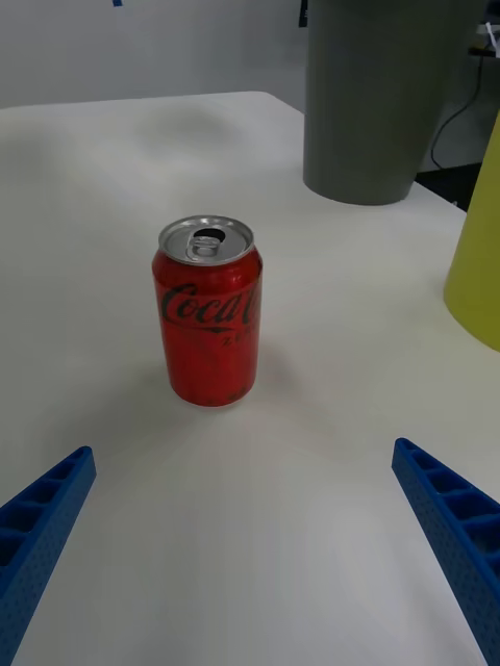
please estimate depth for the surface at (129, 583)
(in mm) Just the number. 207
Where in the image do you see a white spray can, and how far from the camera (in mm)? can't see any white spray can
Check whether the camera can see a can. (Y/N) Y
